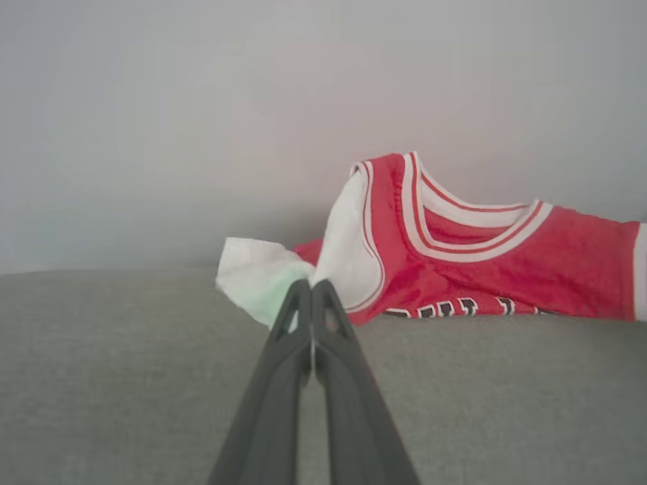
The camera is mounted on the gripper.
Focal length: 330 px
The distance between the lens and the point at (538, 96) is 29.4 centimeters.
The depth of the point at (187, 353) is 21.3 centimeters.
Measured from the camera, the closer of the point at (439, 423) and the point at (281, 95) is the point at (439, 423).
